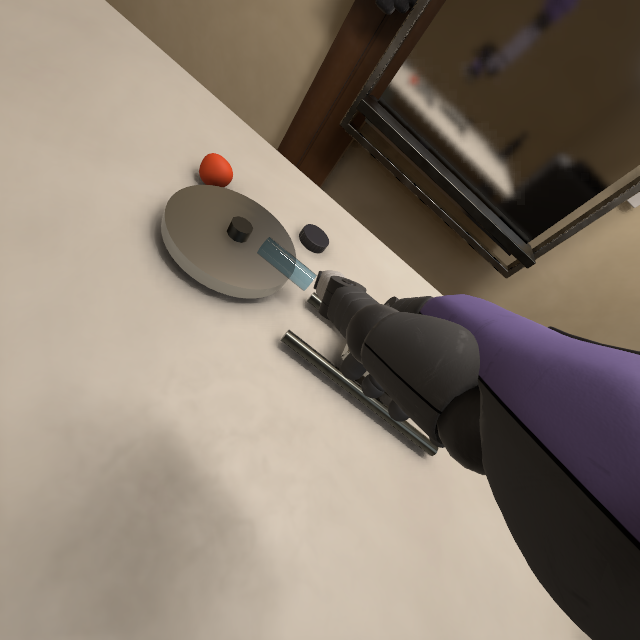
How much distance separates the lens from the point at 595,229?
58.57 inches

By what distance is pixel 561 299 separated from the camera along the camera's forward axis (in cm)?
172.4

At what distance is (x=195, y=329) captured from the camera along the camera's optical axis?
1.209 ft

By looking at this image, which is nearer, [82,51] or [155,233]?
[155,233]

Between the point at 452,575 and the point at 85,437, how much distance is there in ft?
1.364

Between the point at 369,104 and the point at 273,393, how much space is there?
124.6cm

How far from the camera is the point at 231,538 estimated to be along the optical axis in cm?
28.3

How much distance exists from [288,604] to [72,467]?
0.210 m

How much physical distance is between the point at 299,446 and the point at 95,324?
240mm

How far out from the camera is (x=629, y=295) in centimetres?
160.2

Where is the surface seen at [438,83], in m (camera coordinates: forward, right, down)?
(1.209, 0.436, -0.870)

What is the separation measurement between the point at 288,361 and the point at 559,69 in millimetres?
1378

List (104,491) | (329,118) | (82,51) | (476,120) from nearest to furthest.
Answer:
(104,491)
(82,51)
(476,120)
(329,118)

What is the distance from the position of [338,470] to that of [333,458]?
0.045 feet

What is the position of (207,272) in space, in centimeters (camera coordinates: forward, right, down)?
(37.9, -13.0, -5.5)

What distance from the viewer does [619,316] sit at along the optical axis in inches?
65.99

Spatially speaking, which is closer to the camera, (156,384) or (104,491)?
(104,491)

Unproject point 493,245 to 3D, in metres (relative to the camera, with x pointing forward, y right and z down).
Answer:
(1.679, 0.886, -0.381)

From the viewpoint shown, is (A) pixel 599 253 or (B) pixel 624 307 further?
(B) pixel 624 307

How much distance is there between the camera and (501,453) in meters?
0.061

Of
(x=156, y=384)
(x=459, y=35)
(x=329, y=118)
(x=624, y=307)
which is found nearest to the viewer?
(x=156, y=384)

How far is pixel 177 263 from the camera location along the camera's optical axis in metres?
0.387

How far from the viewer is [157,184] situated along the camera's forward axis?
45.3 centimetres
